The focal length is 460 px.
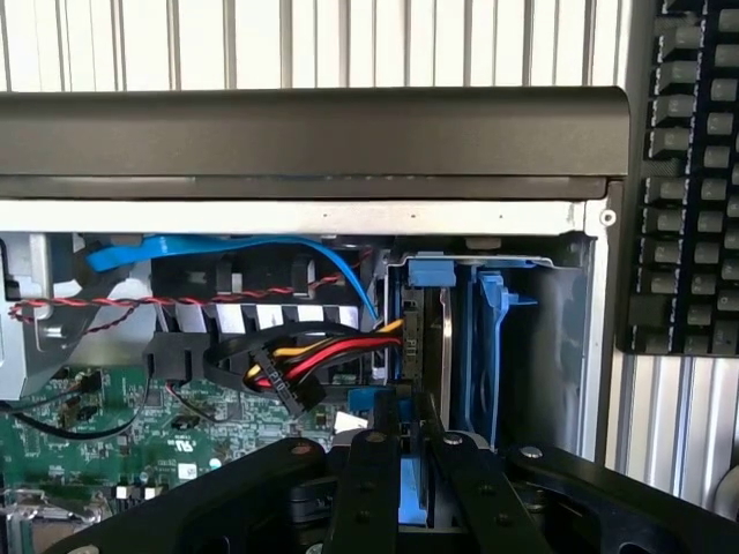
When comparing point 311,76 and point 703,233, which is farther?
point 311,76

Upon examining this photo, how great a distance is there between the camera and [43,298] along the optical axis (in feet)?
0.536

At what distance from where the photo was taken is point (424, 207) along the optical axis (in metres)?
0.146

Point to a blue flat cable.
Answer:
(196, 245)

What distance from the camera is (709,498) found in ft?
1.090

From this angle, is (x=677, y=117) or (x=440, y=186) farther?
(x=677, y=117)

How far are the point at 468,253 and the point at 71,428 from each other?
0.320 meters

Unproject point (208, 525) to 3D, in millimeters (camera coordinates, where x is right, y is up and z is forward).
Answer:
(-29, -44, 80)

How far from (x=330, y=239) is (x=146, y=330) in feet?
0.706

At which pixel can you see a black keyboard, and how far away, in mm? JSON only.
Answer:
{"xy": [687, 173], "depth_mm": 275}

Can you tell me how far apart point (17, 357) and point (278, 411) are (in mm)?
155

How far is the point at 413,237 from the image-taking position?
0.169 meters

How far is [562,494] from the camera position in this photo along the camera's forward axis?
0.094 m

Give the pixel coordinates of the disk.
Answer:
(412, 491)

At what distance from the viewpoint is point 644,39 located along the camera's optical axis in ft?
0.947

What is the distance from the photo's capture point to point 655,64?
277 millimetres

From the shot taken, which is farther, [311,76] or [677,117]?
[311,76]

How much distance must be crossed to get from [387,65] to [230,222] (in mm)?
217

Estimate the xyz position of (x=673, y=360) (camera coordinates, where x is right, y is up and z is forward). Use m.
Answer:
(0.217, -0.056, 0.320)

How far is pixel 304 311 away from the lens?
22.4 cm
